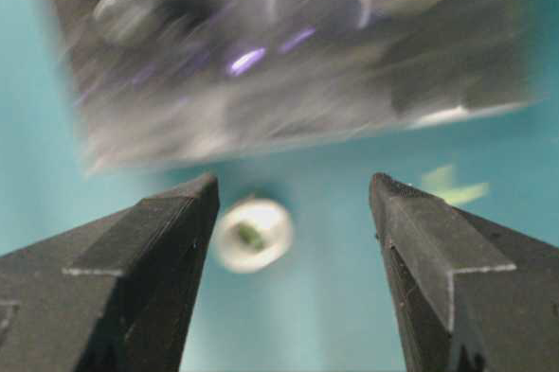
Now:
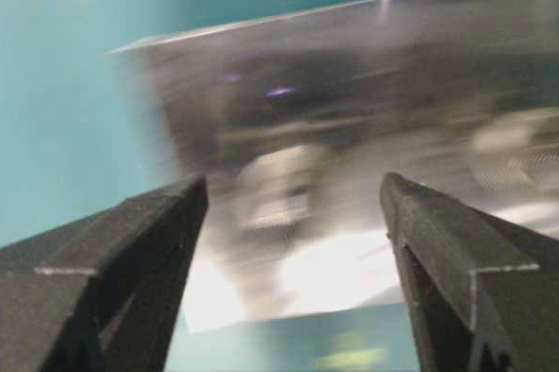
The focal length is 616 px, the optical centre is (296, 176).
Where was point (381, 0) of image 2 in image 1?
out of view
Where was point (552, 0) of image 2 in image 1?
out of view
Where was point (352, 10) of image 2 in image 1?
out of view
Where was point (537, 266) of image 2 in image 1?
on the gripper
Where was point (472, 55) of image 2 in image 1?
out of view
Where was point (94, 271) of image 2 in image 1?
on the gripper
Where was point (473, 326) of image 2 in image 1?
on the gripper
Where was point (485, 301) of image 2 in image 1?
on the gripper
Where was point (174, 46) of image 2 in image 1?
out of view
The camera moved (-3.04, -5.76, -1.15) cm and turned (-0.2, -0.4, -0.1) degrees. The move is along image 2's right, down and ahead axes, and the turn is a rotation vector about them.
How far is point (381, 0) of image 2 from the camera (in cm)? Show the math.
Same point in image 1: out of view, so can't triangulate
Depth ≈ 17.7 cm
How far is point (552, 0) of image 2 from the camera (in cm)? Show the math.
Same point in image 1: out of view, so can't triangulate
Depth ≈ 17.6 cm
